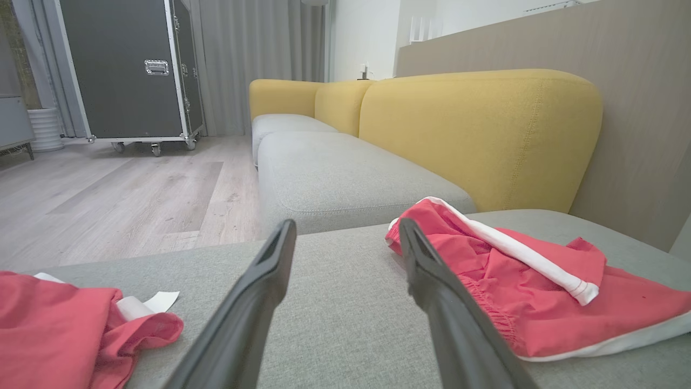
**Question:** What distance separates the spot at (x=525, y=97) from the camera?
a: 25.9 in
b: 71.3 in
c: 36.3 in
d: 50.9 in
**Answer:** a

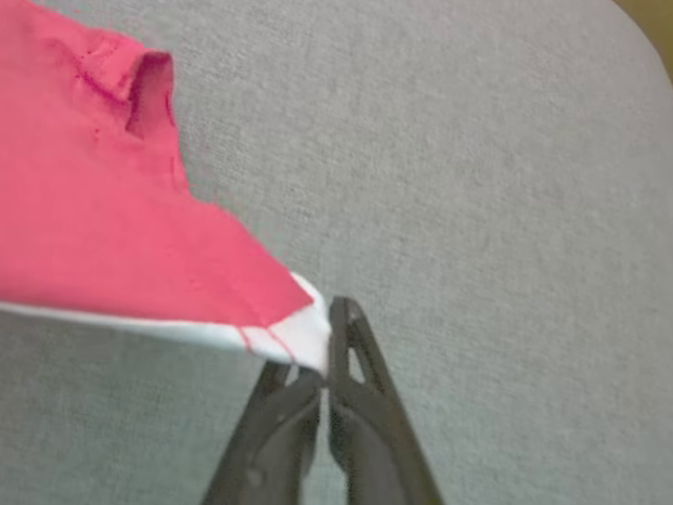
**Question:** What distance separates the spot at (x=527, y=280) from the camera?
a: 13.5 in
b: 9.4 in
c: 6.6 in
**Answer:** b

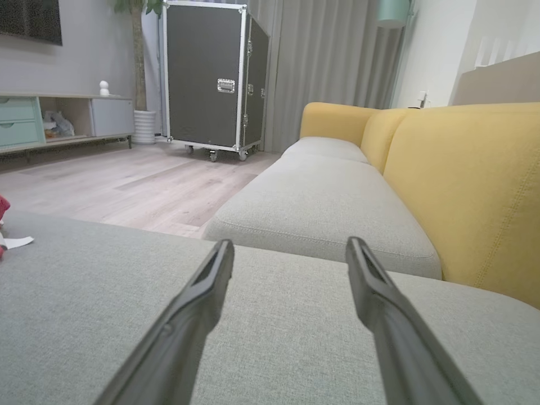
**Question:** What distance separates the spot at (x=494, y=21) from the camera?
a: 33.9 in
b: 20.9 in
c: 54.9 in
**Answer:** c

